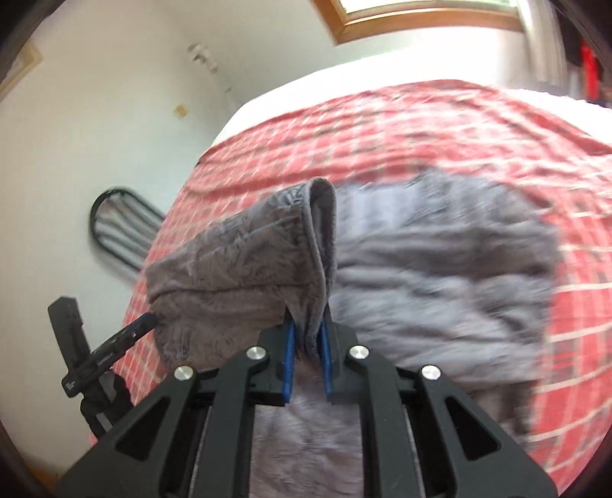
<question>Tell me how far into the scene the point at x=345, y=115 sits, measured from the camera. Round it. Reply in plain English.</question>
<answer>The distance between the lens and the point at x=345, y=115 is 47 centimetres.</answer>
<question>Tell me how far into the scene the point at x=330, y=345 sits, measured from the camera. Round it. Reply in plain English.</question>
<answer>The distance between the lens and the point at x=330, y=345 is 9 centimetres.</answer>
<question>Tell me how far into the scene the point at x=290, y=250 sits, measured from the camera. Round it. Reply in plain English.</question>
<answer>The distance between the lens and the point at x=290, y=250 is 11 centimetres.</answer>
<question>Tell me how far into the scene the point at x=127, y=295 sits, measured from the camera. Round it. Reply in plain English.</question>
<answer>The distance between the lens and the point at x=127, y=295 is 93 centimetres.</answer>
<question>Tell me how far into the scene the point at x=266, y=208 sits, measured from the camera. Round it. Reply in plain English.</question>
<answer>The distance between the lens and the point at x=266, y=208 is 13 centimetres.</answer>
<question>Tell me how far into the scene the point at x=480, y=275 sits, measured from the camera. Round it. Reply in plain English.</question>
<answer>The distance between the lens and the point at x=480, y=275 is 17 centimetres.</answer>
